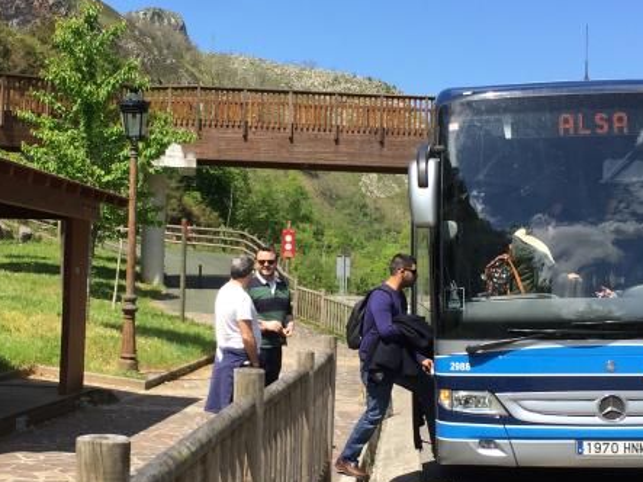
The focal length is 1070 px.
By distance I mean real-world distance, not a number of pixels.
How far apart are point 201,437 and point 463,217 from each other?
486 cm

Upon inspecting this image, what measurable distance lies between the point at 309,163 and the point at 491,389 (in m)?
23.8

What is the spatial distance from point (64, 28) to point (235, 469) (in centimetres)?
2294

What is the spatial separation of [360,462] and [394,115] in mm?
22211

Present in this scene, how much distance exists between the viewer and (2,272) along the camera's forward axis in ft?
97.6

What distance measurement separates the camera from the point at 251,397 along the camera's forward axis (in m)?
4.59

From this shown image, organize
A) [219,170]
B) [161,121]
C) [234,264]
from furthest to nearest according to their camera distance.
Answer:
[219,170], [161,121], [234,264]

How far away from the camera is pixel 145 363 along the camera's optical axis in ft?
59.1

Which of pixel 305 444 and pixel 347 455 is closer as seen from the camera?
pixel 305 444

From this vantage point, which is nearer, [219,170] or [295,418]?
[295,418]

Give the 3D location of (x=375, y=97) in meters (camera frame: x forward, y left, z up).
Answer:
(31.28, -1.55, 4.14)

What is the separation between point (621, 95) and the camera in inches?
330

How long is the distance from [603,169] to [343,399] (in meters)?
9.03

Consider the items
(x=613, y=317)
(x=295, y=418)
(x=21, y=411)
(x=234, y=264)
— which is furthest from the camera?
(x=21, y=411)

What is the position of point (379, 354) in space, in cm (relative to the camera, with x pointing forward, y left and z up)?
(858, -46, -91)

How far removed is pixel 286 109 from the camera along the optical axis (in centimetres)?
3203

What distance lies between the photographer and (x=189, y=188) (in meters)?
73.3

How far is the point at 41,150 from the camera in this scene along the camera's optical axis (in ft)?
82.7

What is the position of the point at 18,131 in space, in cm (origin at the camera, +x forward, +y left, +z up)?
(3149, 894, 323)

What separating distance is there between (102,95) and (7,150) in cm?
747

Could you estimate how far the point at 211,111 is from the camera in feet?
106

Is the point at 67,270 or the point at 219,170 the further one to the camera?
the point at 219,170

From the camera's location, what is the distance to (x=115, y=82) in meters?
25.7
